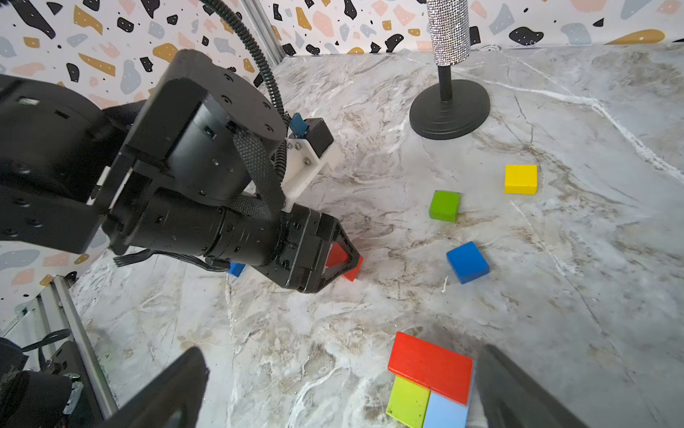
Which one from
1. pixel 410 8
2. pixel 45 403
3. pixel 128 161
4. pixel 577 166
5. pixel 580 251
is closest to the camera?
pixel 128 161

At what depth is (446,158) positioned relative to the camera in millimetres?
377

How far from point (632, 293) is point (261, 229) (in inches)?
12.25

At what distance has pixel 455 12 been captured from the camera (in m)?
0.270

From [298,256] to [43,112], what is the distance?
0.171 meters

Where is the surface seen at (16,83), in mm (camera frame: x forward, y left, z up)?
(148, 178, 67)

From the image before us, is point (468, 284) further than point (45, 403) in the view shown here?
No

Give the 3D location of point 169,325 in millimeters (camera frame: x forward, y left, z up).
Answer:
(398, 244, -147)

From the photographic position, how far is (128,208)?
0.168 meters

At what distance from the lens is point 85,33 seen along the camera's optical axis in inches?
20.27

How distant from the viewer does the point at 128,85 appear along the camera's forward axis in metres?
0.584

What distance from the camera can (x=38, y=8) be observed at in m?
0.464

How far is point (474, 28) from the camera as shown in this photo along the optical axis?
489 millimetres

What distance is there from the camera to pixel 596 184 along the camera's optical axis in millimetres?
288

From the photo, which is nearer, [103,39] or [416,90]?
[416,90]

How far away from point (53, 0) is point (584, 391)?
0.880 meters

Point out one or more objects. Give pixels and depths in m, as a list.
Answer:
- light blue block (445,424): 0.222 m
- green block (408,403): 0.238 m
- red brick (429,366): 0.220 m

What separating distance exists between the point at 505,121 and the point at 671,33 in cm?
24.8
